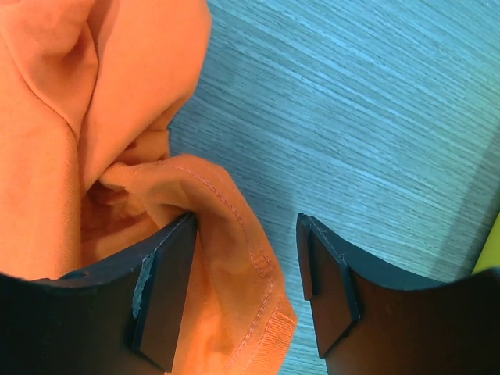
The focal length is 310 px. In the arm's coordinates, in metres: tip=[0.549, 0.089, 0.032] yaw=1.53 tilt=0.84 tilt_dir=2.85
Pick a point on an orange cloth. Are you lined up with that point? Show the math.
Orange cloth: pixel (98, 73)
Spot straight below the gripper: (245, 224)
Offset right in the image ≈ -0.064 m
Offset up in the image ≈ 0.066 m
Image right, in the arm's axes = (cos(yaw), sin(yaw)) = (cos(1.53), sin(1.53)) = (0.041, 0.999)
Image up, in the arm's axes = (-sin(yaw), cos(yaw)) = (-0.999, 0.041)
Move = offset right * image right + offset up * image up = -0.064 * (0.041, 0.999) + 0.066 * (-0.999, 0.041) = (-0.069, -0.061) m
New position = tip + move = (0.549, 0.089) + (-0.069, -0.061) = (0.480, 0.028) m
Length of the move = sqrt((-0.069)^2 + (-0.061)^2) = 0.092 m
Lined up (within 0.02 m)? 0.092 >= 0.02, so no
